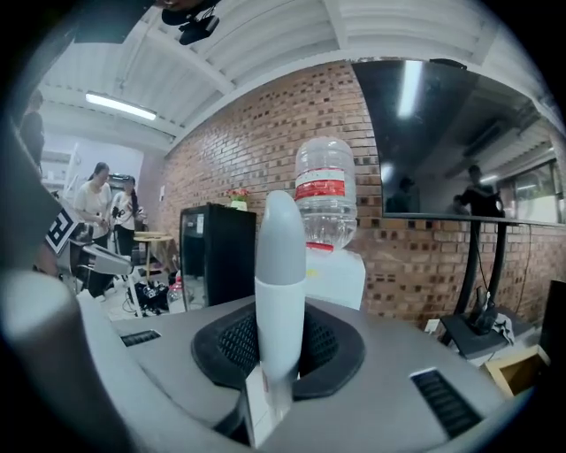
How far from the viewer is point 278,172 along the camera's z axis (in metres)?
0.963

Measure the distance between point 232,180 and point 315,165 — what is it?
0.964 metres

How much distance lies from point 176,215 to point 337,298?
237.5cm

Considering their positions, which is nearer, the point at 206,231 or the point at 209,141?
the point at 206,231

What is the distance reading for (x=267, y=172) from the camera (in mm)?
1008

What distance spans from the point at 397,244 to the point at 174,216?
8.897ft

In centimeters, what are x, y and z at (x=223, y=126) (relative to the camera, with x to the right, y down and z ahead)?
(-71.2, -117.7, 133.4)

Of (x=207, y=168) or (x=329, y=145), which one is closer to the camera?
(x=329, y=145)

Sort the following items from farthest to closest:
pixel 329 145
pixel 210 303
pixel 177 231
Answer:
pixel 177 231 → pixel 210 303 → pixel 329 145

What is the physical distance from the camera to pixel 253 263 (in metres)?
1.004

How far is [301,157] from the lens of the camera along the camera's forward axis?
526 millimetres

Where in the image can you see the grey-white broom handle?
(280, 266)

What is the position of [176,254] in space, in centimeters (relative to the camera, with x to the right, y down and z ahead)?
(-169.8, 47.7, 180.3)

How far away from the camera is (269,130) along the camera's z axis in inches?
40.09

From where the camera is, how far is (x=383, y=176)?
345 mm

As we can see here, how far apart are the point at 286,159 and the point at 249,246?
0.694 m

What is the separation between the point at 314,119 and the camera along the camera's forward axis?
840 millimetres

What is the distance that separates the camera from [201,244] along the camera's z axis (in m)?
0.680
